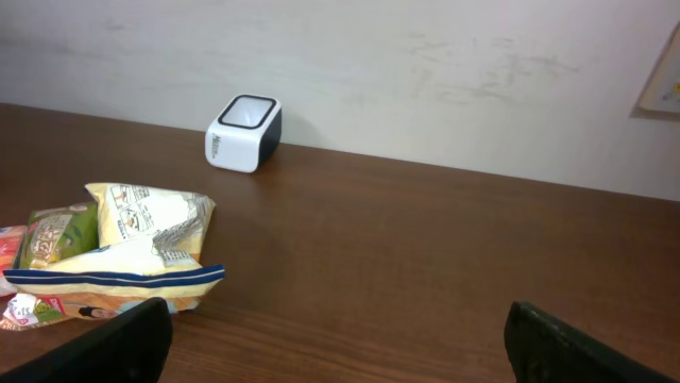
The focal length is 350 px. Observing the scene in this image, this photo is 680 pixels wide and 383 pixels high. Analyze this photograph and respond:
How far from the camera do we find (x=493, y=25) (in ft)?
1.66

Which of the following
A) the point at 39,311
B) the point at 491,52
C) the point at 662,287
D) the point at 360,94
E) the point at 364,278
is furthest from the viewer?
the point at 360,94

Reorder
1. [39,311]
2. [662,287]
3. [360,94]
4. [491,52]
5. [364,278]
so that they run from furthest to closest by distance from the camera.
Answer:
[360,94], [491,52], [662,287], [364,278], [39,311]

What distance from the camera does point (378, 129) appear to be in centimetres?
61.3

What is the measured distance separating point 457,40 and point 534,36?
0.357ft

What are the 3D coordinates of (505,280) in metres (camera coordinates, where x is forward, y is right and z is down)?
(0.372, 0.182, 0.098)

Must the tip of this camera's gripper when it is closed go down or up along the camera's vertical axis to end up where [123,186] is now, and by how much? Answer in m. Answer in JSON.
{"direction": "up", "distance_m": 0.038}

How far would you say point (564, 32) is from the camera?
491 mm

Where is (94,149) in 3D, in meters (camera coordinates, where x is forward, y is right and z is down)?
(0.571, -0.406, -0.068)

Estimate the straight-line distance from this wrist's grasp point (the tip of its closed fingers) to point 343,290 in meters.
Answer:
0.25

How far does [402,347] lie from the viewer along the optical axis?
289mm

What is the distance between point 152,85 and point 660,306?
819mm

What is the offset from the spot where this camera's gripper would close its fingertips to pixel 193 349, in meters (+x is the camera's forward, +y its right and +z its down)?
(0.177, -0.113, 0.091)

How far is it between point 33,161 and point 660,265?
2.864 ft

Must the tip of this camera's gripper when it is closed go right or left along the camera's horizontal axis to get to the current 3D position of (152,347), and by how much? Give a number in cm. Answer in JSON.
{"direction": "left", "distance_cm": 4.7}

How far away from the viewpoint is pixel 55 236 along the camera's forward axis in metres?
0.30

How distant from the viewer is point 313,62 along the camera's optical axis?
0.58 m

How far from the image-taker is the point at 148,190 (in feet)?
1.16

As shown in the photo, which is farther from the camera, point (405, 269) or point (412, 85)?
point (412, 85)

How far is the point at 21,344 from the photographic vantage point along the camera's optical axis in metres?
0.26

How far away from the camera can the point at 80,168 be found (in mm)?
510

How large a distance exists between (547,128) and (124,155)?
689mm

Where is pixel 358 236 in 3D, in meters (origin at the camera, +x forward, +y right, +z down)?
(0.419, 0.026, 0.056)

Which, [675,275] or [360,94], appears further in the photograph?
[360,94]

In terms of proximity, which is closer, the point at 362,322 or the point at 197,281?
the point at 197,281

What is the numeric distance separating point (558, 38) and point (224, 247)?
1.775ft

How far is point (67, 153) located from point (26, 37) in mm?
309
